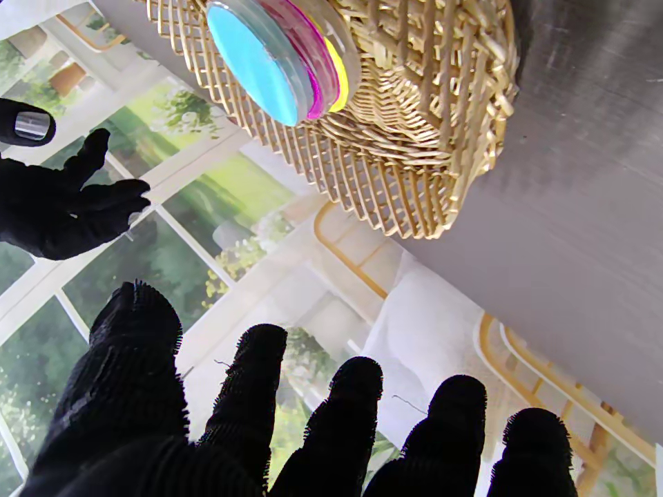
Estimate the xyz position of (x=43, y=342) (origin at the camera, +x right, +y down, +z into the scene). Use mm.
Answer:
(-463, 150, 560)

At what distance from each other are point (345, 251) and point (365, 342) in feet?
0.447

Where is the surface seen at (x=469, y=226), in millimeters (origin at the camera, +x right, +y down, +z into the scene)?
(125, -20, 359)

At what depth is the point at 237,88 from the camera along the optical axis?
0.343 meters

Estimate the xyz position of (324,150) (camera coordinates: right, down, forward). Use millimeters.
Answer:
(-7, -82, 320)

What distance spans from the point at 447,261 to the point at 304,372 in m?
0.236

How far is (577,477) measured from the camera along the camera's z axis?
439 millimetres

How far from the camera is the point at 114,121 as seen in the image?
2.361 ft

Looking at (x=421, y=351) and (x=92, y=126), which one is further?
(x=92, y=126)

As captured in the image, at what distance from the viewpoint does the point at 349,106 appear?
0.983ft

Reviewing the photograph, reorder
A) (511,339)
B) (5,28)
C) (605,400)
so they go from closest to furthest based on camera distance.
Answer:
(605,400)
(511,339)
(5,28)

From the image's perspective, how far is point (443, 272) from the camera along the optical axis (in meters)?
0.506

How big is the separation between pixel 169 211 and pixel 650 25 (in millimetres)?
618

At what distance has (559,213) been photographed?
25.5cm

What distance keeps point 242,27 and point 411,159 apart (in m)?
0.137

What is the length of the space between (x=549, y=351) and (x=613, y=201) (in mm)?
290

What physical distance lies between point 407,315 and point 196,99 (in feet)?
1.830

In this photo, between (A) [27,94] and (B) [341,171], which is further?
(A) [27,94]

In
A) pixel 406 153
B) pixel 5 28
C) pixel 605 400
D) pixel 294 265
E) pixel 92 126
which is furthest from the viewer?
pixel 5 28

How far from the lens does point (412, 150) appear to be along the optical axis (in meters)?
0.274

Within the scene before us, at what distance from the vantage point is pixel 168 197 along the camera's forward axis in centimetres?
63.6

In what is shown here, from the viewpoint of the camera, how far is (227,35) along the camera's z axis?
22.7cm

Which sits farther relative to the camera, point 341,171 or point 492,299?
point 492,299
